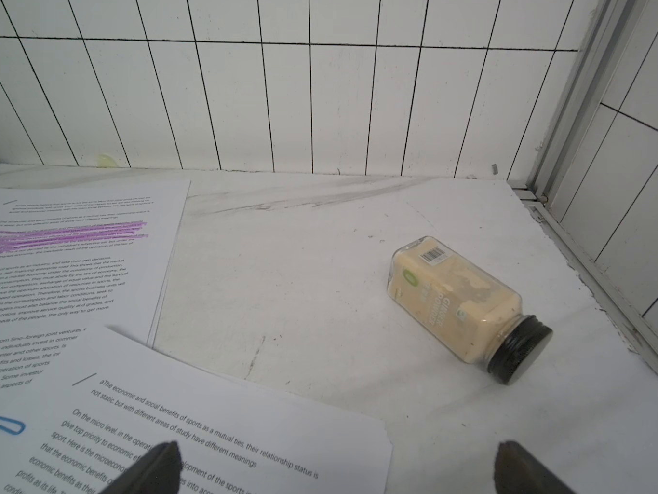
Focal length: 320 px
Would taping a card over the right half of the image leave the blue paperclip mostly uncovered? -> yes
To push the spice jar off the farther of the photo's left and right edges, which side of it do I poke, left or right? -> right
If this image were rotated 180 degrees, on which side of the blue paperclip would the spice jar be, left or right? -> left
